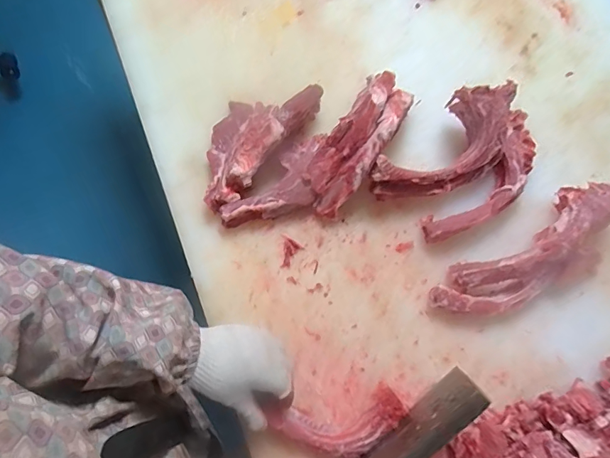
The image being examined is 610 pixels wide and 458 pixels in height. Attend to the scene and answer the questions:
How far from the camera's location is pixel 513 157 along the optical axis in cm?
62.5

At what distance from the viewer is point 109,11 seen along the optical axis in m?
0.681

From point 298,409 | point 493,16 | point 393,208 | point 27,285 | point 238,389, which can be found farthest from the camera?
point 493,16

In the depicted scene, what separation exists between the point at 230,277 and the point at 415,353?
0.915 ft

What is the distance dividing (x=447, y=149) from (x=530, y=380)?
34.0 cm

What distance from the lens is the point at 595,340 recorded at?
23.94 inches

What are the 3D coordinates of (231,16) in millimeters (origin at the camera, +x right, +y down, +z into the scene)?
(-124, -353, 688)

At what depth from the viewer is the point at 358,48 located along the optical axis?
0.691m

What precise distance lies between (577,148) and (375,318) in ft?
1.312

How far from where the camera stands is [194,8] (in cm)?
68.7

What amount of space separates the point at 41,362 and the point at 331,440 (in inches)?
14.07

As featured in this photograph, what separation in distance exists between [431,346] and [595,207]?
0.279m

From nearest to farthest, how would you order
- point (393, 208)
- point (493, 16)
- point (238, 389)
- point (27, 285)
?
point (27, 285) < point (238, 389) < point (393, 208) < point (493, 16)

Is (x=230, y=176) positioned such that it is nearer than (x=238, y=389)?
No

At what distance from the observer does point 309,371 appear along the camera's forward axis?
58.7 centimetres

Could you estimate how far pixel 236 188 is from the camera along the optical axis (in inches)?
23.48

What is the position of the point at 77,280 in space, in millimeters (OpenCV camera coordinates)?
(-229, 52, 399)

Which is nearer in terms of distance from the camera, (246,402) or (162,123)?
(246,402)

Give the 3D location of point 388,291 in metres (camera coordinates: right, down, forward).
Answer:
(0.116, 0.090, 0.610)

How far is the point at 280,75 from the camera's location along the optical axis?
0.668m

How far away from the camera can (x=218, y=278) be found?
0.600 metres

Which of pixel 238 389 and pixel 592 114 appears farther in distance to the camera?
pixel 592 114

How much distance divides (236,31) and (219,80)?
92 millimetres
